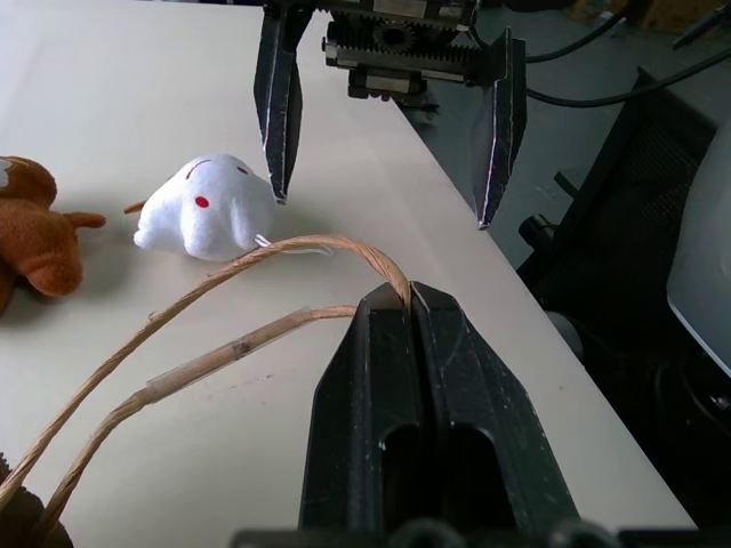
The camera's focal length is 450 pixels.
[request] Would you say the spot at (450,254) sits under 10 centimetres away from the camera? Return a boolean.
[reply] false
[request] Say the depth of the spot at (342,18). Say it as you would aloud.
[reply] sixteen centimetres
[request] Estimate how far from the lens the spot at (657,202) is. Say it as you would aloud.
[reply] forty-nine centimetres
